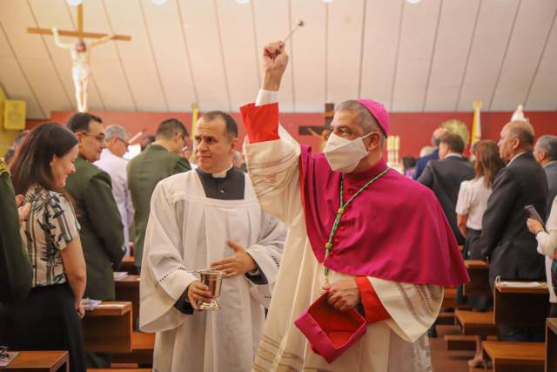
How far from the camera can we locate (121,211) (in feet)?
19.0

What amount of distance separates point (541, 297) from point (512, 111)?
451 inches

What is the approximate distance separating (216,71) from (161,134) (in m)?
10.0

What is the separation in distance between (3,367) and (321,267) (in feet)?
3.79

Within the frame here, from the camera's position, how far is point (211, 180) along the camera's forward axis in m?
3.09

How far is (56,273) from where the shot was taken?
9.46 ft

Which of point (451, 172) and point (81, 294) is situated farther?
point (451, 172)

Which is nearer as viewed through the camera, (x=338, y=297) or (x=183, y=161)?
(x=338, y=297)

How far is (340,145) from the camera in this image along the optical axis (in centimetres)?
246

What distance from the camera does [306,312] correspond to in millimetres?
2316

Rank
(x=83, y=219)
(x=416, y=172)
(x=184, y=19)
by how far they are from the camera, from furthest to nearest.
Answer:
(x=184, y=19) > (x=416, y=172) > (x=83, y=219)

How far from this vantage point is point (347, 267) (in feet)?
8.00

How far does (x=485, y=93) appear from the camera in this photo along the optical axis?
15086mm

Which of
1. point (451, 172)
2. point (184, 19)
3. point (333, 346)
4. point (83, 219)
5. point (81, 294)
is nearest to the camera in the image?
point (333, 346)

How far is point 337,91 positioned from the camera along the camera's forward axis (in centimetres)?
1523

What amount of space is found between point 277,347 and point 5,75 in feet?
47.1

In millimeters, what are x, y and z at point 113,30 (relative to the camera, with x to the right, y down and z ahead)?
(-3287, -3105, 14414)

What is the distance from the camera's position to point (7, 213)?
224 cm

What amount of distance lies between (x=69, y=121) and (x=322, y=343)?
7.91 ft

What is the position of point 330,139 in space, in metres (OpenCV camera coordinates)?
(0.18, -0.16, 2.48)

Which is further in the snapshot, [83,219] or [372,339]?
[83,219]

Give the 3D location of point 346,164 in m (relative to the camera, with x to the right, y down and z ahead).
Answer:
(0.23, -0.07, 2.48)

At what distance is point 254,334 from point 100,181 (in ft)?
4.19
